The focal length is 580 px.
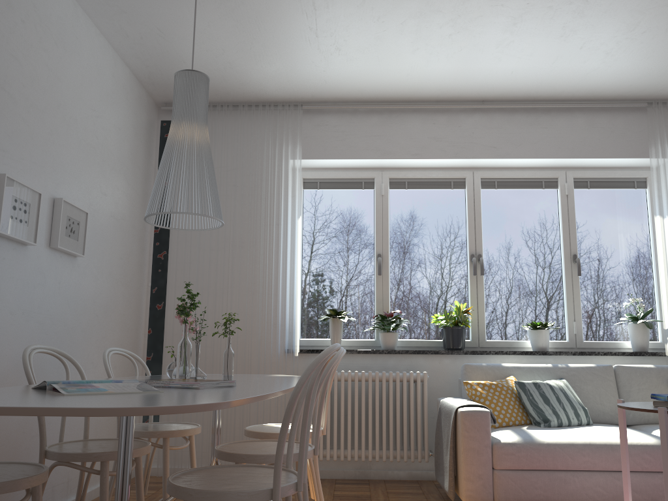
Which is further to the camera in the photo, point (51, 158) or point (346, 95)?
point (346, 95)

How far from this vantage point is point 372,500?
361 centimetres

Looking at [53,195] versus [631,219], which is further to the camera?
[631,219]

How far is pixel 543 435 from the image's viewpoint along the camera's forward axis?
3264mm

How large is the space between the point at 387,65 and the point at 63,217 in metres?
2.36

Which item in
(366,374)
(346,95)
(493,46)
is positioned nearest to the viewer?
(493,46)

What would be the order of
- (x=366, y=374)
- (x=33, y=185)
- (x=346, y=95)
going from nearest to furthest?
1. (x=33, y=185)
2. (x=366, y=374)
3. (x=346, y=95)

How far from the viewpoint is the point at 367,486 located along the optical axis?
397 centimetres

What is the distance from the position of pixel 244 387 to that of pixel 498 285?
317cm

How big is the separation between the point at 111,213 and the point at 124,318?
755 mm

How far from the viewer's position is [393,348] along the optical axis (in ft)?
14.5

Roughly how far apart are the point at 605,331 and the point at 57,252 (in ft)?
13.1

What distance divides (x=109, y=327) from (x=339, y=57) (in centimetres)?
239

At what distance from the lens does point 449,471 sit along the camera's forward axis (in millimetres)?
3256

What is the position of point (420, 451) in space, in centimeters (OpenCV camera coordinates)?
(60, 134, 404)

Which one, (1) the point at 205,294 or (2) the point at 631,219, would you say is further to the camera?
(2) the point at 631,219

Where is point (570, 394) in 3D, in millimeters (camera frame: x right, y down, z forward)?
(1523, 862, 3726)

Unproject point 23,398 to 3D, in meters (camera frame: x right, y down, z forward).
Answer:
(-0.74, 0.33, 1.37)

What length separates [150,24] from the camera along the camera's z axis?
3.59m

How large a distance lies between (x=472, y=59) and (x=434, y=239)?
1457 mm

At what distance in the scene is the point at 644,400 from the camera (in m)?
3.87

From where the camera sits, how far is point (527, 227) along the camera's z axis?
15.6 feet

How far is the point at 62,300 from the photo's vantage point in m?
3.21
